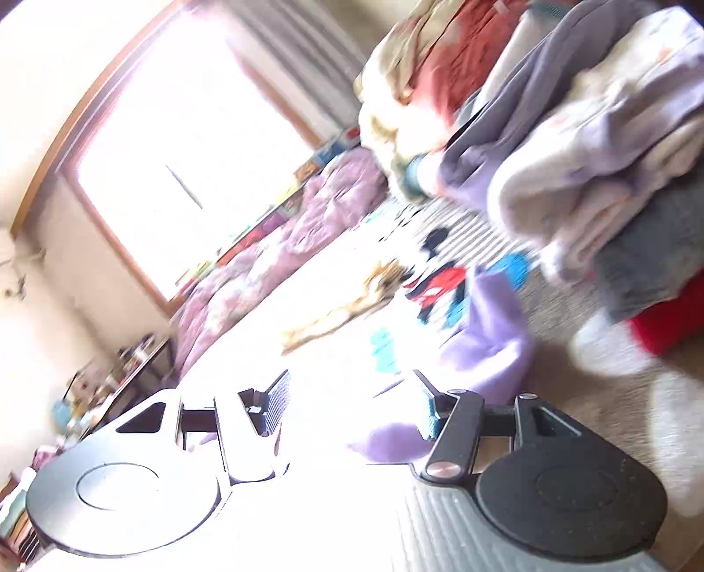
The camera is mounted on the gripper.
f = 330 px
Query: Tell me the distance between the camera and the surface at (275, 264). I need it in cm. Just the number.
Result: 152.2
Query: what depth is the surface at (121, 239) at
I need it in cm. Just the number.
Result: 185.3
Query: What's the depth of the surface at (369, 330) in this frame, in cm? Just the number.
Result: 39.3
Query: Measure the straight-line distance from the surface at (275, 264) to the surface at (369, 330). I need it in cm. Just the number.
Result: 120.2
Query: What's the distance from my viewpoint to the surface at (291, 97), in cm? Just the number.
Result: 157.9
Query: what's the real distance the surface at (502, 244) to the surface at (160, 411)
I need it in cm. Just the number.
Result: 33.5
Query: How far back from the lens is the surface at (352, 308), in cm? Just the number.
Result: 47.9
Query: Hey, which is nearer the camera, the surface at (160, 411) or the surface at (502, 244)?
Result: surface at (160, 411)
